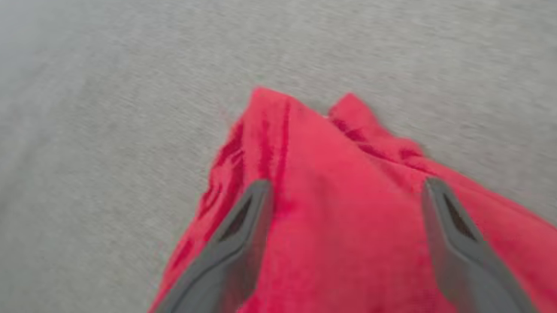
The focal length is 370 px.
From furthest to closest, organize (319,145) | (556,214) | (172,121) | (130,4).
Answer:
(130,4), (172,121), (319,145), (556,214)

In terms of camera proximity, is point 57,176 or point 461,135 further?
point 57,176

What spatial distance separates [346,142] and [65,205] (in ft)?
0.61

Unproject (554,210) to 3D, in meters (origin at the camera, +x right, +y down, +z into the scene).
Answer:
(0.110, 0.022, 0.134)

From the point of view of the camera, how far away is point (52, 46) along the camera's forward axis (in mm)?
345

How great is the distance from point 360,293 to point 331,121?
83 mm

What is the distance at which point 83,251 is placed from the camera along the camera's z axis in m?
0.23

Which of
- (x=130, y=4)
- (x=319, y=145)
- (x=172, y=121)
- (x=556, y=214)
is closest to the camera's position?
(x=556, y=214)

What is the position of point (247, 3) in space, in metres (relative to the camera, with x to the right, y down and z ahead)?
(-0.022, -0.109, 0.260)

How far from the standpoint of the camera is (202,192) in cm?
20.8

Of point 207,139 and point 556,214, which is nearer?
point 556,214

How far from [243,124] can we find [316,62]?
0.06m

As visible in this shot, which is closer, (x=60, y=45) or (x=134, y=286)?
(x=134, y=286)

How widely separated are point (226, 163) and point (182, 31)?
12.8 cm

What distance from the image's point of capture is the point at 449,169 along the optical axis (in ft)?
0.51

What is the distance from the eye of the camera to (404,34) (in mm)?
196

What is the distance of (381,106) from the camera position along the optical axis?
18.3 cm

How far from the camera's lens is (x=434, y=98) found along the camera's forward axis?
17.2 cm

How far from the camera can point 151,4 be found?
30.9cm

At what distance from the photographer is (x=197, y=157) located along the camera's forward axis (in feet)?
0.72

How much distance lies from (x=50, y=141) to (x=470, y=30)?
0.29 meters

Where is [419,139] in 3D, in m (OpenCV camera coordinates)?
(0.067, -0.008, 0.168)

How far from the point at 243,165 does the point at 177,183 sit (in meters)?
0.04
